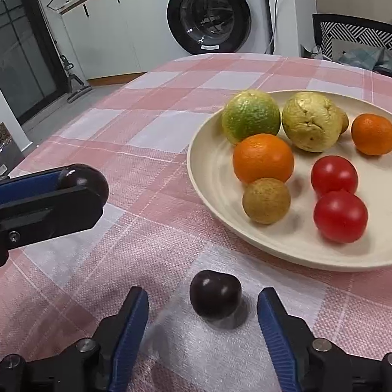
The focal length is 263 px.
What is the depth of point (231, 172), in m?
0.19
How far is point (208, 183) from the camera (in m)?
0.18
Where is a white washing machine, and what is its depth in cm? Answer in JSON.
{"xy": [210, 15], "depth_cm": 115.2}
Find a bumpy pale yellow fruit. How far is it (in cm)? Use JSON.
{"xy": [312, 121], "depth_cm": 16.0}
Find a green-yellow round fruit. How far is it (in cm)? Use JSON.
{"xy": [251, 114], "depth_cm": 17.4}
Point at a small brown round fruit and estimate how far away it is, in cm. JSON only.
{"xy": [267, 199], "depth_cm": 13.9}
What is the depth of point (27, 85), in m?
1.62
